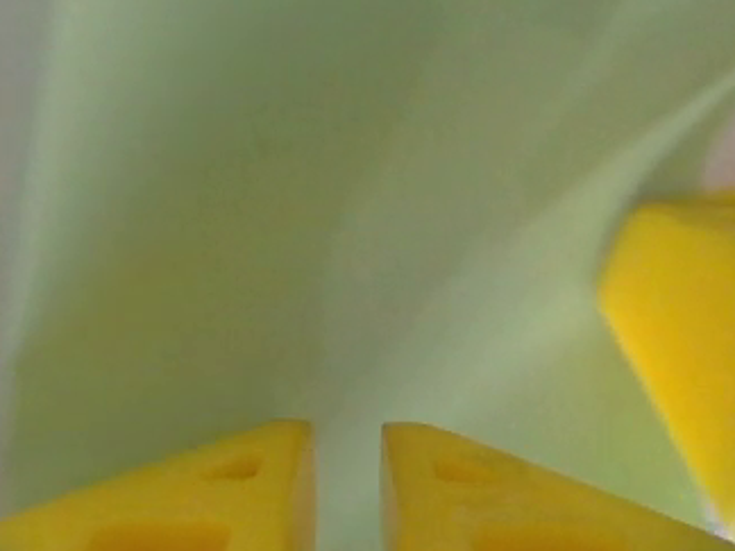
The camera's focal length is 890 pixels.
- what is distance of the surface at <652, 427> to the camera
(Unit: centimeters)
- approx. 14 cm
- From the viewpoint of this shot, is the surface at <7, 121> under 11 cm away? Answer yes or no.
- yes
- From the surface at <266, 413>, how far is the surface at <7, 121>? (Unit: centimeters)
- approx. 4 cm
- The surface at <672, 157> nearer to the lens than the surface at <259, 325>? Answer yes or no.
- no
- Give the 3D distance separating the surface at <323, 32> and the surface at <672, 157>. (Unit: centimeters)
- approx. 6 cm
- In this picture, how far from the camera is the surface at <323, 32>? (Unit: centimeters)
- approx. 8 cm
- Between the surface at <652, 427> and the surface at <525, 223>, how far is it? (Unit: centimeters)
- approx. 5 cm
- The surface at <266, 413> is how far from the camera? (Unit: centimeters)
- approx. 10 cm
